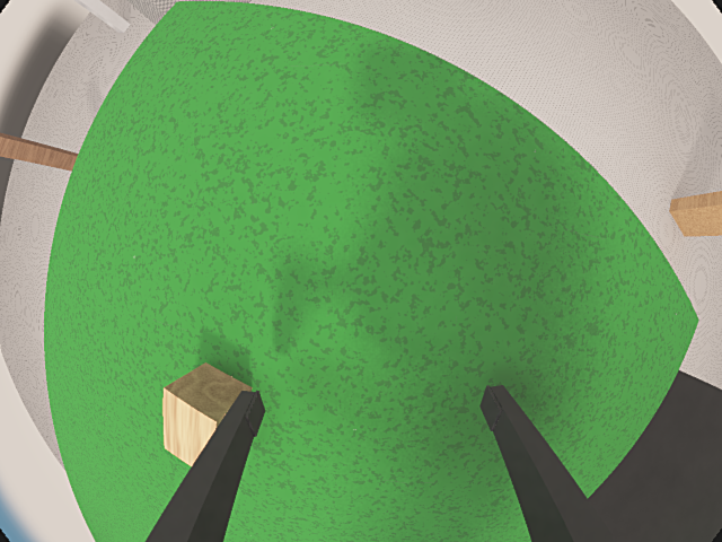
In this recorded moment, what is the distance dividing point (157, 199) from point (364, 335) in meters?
0.137

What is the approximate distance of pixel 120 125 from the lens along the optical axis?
126 mm

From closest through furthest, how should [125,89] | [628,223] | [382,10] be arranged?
[628,223]
[125,89]
[382,10]

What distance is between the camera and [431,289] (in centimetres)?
11.3

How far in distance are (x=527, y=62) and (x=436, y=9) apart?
1.462 ft

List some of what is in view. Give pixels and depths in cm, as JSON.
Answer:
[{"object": "block", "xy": [196, 409], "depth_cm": 9.1}]

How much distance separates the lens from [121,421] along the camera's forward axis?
0.463 feet

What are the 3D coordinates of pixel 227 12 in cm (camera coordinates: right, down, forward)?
(-9.2, -17.8, 11.4)

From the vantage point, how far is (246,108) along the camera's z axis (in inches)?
4.58

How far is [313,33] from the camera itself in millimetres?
111

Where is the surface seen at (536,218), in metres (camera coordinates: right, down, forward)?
(0.080, -0.024, 0.107)

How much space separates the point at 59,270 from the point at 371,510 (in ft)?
1.037

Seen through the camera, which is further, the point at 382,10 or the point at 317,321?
the point at 382,10

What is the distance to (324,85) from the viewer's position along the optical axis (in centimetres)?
11.2

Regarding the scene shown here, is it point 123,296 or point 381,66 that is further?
point 123,296

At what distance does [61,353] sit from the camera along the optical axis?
0.148 m

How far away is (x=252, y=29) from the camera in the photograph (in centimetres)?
11.3

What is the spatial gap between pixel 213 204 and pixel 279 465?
147 millimetres
